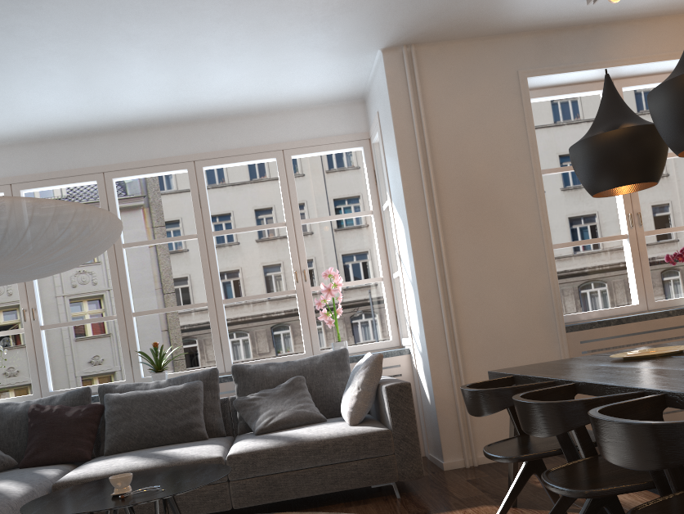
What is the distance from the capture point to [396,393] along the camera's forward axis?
4075 millimetres

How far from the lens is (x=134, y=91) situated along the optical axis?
16.3ft

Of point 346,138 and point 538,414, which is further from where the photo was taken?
point 346,138

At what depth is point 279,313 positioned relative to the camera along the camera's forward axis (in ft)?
195

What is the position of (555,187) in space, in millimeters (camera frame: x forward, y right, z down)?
(51374, 14936, -4838)

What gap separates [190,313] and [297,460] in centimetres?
5797

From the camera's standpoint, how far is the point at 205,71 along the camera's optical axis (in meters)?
4.83

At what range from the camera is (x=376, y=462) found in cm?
401

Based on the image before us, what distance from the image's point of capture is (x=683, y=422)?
1.50 metres

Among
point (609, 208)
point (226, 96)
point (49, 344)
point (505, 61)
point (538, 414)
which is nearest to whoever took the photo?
point (538, 414)

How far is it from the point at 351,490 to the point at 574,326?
6.00 feet

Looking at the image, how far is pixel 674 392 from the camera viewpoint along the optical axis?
6.24 feet

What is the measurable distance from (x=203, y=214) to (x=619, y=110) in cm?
334

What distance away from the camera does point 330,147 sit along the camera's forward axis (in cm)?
578

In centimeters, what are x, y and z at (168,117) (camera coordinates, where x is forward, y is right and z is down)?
(558, -130, -104)

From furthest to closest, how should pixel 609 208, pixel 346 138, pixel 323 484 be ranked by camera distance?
pixel 609 208
pixel 346 138
pixel 323 484

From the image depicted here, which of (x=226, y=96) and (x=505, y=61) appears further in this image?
(x=226, y=96)

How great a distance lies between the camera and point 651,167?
121 inches

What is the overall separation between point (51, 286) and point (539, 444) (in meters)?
62.6

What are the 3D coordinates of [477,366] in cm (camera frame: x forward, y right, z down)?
(471, 89, 72)

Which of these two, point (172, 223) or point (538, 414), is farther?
point (172, 223)

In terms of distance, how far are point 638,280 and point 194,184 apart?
3352 mm

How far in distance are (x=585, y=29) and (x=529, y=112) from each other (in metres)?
0.70
